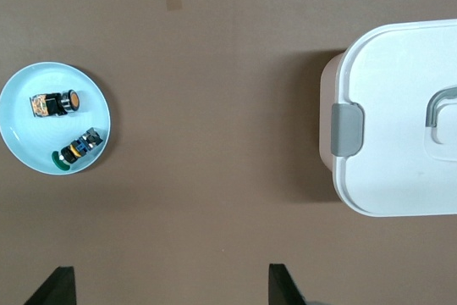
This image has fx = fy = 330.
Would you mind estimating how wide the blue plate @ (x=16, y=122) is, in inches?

7.4 inches

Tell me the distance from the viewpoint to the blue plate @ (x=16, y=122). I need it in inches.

21.8 inches

